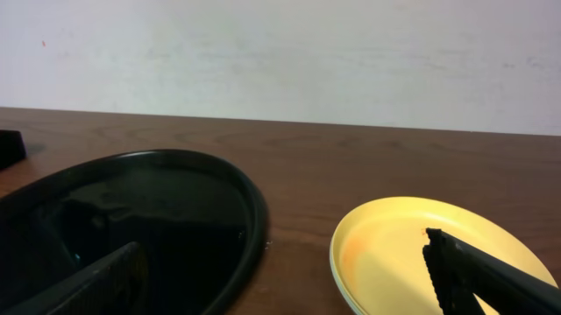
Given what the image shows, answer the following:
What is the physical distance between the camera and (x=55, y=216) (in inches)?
14.52

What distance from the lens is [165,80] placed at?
637 mm

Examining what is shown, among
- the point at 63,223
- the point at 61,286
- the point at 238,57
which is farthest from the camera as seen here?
the point at 238,57

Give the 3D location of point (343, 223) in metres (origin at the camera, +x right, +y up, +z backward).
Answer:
(0.071, -0.073, -0.309)

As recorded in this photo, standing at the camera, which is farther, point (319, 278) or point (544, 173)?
point (544, 173)

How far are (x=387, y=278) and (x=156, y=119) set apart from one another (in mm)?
583

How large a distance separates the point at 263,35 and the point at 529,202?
498mm

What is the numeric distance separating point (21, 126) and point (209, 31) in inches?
19.28

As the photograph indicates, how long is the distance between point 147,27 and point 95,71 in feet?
0.621

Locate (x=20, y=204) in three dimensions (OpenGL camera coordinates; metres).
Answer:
(-0.347, -0.065, -0.380)

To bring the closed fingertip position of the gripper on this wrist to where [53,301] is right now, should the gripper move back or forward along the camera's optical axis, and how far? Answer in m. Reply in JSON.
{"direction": "back", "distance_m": 0.034}

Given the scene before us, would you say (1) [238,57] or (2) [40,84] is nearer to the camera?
(1) [238,57]

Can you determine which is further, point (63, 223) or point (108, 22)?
point (108, 22)

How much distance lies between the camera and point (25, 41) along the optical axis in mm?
660

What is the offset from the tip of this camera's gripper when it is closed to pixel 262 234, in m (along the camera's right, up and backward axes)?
(-0.017, -0.055, -0.231)

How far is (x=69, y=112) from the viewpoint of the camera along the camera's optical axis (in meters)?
0.716

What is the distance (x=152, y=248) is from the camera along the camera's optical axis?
319 mm

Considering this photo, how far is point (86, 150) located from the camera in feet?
1.759

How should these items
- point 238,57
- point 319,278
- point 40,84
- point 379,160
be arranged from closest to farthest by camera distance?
point 319,278, point 379,160, point 238,57, point 40,84

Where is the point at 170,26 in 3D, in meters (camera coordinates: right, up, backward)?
(-0.219, 0.265, -0.576)

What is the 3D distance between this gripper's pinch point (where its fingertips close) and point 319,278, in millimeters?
211

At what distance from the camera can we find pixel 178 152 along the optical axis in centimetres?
47.3

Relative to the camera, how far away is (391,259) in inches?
11.44

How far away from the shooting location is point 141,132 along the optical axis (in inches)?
23.48

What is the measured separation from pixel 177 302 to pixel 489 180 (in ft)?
1.453

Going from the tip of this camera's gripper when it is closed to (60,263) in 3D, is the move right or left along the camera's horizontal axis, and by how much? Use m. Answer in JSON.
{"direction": "left", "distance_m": 0.233}

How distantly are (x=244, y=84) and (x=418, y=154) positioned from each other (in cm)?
36.7
